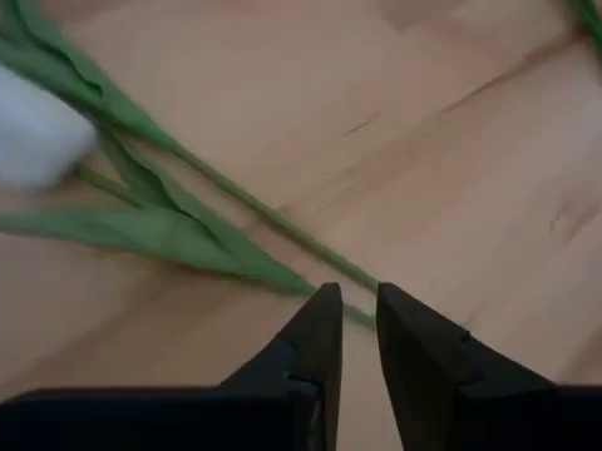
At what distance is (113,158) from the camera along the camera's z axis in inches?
6.40

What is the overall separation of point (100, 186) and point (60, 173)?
0.048 ft

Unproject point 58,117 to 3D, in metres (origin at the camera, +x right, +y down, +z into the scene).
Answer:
(-0.089, -0.040, 0.153)

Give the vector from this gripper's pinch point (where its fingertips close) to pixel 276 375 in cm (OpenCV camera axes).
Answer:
(-2.0, 0.2, -5.0)

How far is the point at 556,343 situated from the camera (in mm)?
183

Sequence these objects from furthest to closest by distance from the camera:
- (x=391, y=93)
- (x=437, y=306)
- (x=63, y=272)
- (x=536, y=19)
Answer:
(x=536, y=19), (x=391, y=93), (x=437, y=306), (x=63, y=272)

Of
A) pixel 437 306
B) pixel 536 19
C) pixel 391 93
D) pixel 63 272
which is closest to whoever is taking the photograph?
pixel 63 272

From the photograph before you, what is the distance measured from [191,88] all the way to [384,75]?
0.303 feet

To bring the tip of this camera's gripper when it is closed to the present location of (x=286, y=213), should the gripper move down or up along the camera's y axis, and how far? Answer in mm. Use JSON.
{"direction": "up", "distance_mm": 25}

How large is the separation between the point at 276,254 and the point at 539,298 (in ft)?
0.42

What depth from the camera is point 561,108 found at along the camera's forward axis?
8.68 inches

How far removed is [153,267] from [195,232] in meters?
0.02

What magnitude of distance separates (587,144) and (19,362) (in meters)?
0.28

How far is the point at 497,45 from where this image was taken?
22.1 cm

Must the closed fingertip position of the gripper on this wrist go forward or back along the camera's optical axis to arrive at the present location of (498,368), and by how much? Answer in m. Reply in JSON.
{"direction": "back", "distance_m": 0.050}

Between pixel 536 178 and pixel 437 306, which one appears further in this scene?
pixel 536 178

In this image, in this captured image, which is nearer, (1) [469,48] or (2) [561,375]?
(2) [561,375]

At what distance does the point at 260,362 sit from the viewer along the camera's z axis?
0.206 feet

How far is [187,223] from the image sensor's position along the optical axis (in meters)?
0.16

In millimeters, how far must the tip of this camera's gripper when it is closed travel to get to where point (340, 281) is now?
60

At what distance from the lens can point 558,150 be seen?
21.2cm

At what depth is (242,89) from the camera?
0.18 meters

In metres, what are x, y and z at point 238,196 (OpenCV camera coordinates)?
(-0.025, -0.012, 0.169)

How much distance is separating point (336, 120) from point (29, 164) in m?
0.12

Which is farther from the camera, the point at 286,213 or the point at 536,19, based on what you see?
the point at 536,19

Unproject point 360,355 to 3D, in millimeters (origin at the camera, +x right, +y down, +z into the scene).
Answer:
(24, 53, 163)

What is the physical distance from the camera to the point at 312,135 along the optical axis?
0.599ft
